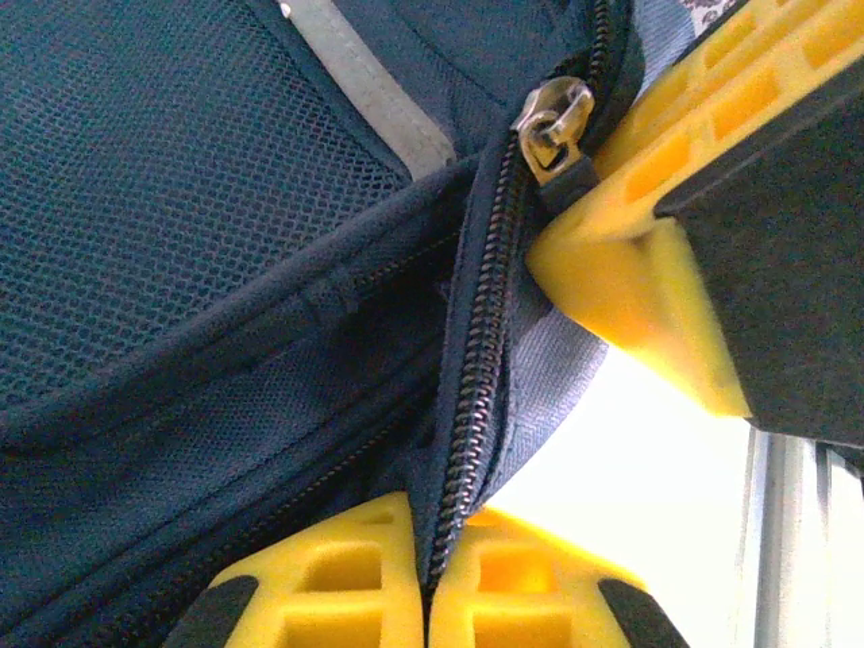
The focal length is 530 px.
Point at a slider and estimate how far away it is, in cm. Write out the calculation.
Position in the image: (551, 115)
Edges: (533, 89), (579, 158)
Span in pixels = sqrt((579 - 533)^2 + (158 - 89)^2) = 83 px
True span ≈ 1.2 cm
Distance = focal length * true span / span in pixels = 530 * 1.2 / 83 = 7.7 cm
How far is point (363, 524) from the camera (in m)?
0.08
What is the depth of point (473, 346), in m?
0.07
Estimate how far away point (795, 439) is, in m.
0.29
